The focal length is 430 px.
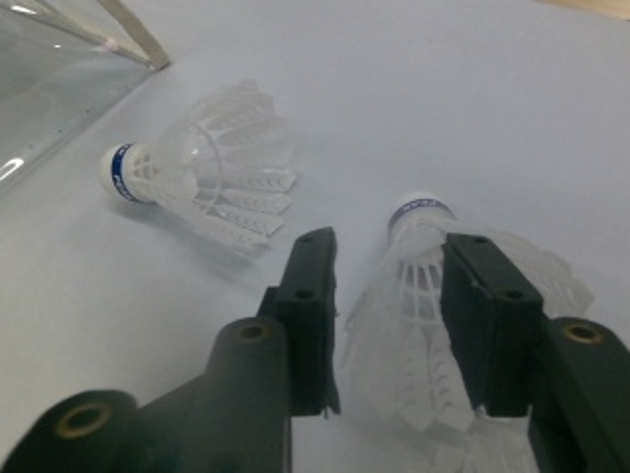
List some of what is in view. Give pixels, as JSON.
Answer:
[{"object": "shuttlecock", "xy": [418, 326]}]

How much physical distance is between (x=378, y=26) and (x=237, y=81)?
95 mm

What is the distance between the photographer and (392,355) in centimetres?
14.6

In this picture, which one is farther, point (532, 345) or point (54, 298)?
point (54, 298)

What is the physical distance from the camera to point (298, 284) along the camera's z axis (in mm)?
81

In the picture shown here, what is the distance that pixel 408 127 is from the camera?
8.26 inches

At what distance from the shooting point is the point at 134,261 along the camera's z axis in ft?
0.606

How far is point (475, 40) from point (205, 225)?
0.614 feet

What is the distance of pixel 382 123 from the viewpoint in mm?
214

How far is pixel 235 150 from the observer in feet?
0.648

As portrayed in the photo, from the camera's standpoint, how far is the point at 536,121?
20.1 cm

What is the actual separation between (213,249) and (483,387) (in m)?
0.132

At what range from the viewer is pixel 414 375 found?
141 millimetres

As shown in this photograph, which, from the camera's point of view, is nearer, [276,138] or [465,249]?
[465,249]

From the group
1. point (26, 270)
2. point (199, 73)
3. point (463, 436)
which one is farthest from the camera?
point (199, 73)

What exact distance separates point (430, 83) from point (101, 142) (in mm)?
176

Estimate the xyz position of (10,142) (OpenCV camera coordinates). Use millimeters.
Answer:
(-158, -49, 237)

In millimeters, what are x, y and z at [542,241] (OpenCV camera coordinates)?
(91, 2, 164)
